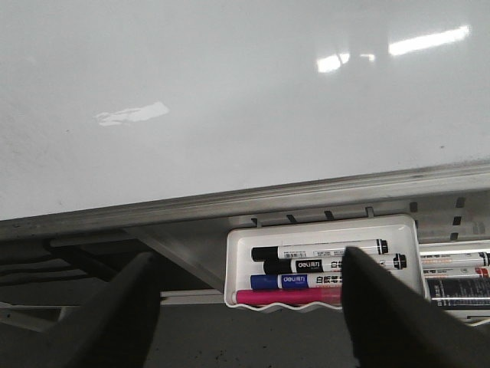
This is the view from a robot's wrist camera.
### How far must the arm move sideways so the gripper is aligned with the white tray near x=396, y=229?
For the white tray near x=396, y=229: 15.3 centimeters right.

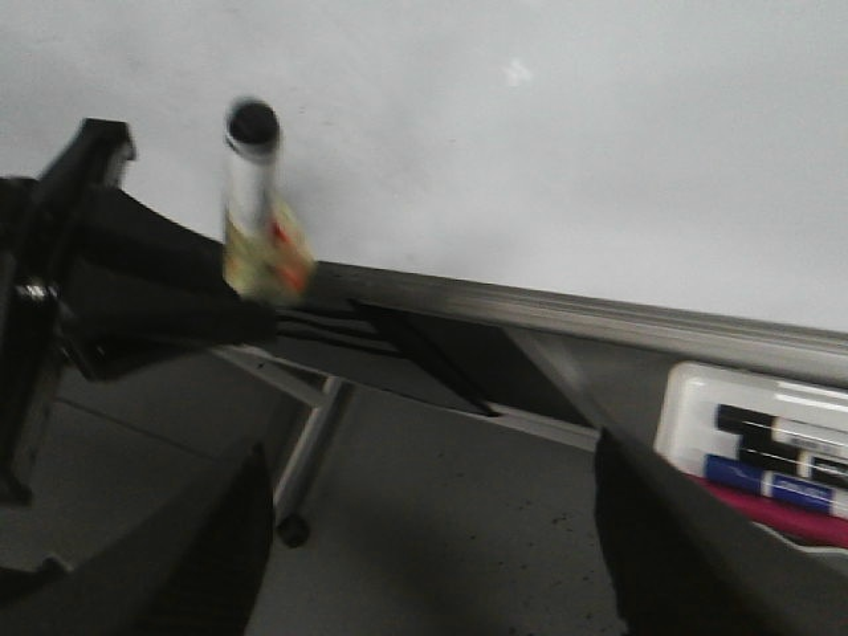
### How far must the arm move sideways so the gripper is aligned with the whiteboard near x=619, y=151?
For the whiteboard near x=619, y=151: 7.3 centimeters right.

